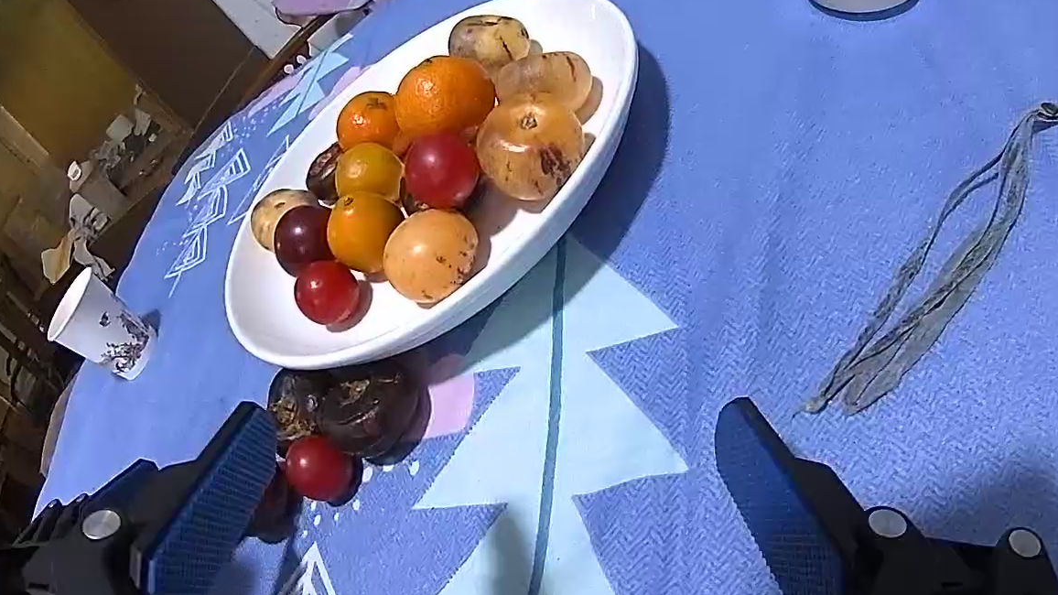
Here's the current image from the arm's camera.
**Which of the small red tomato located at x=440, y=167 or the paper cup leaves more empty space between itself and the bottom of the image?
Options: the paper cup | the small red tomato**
the small red tomato

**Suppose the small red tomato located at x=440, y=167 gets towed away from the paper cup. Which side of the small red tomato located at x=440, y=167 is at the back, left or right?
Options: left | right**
left

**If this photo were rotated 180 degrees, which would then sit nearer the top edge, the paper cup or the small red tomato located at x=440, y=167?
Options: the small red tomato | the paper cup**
the paper cup

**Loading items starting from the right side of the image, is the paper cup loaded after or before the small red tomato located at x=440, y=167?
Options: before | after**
after

